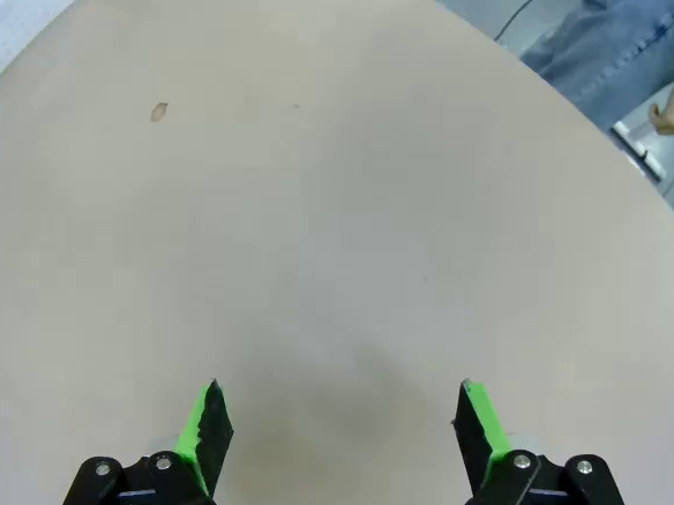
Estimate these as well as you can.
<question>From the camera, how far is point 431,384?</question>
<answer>251 mm</answer>
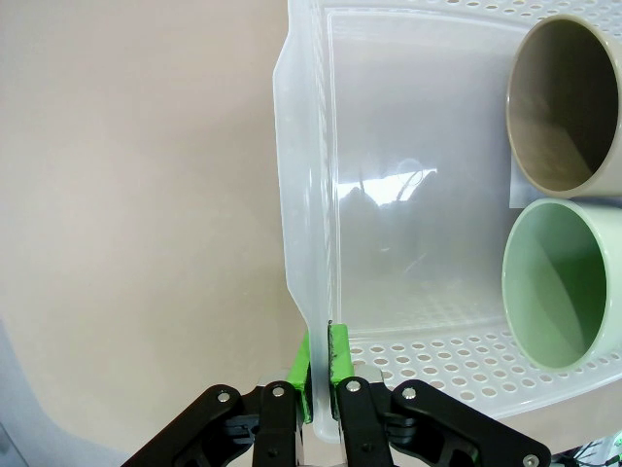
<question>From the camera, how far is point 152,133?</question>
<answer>209 mm</answer>
